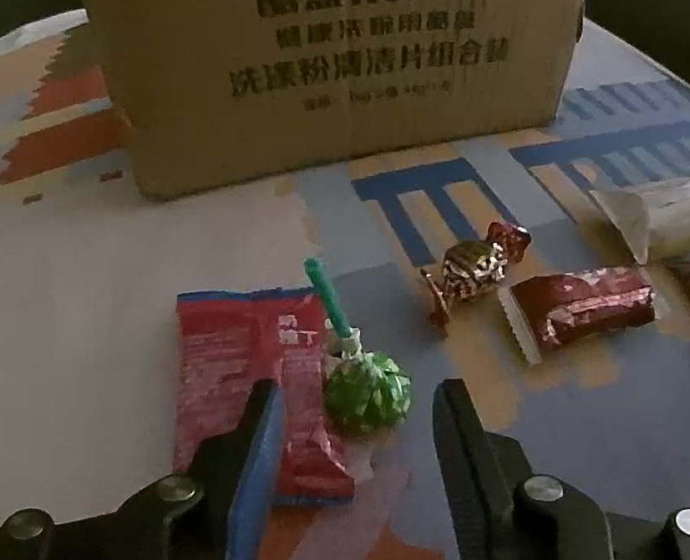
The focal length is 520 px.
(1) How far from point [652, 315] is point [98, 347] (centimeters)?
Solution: Approximately 21.1 cm.
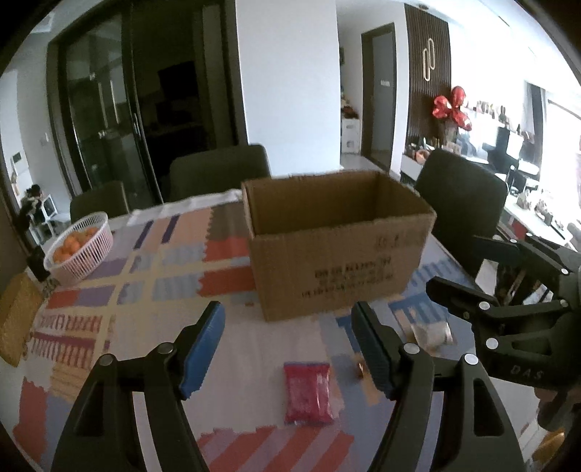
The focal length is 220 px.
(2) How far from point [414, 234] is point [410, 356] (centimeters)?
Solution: Approximately 21.7 cm.
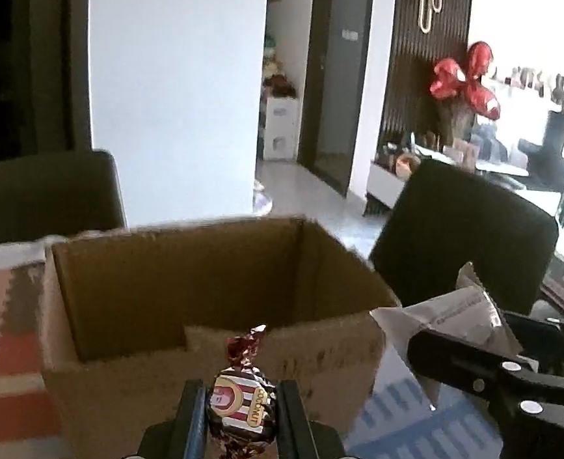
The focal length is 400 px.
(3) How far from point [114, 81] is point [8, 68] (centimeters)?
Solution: Approximately 50.8 cm.
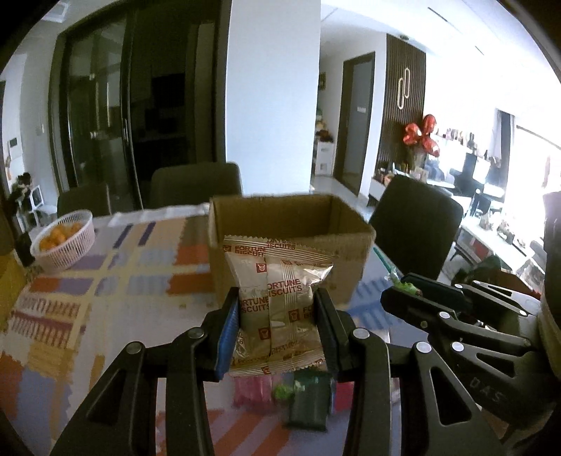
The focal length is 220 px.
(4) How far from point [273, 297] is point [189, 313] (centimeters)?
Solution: Approximately 29.1 cm.
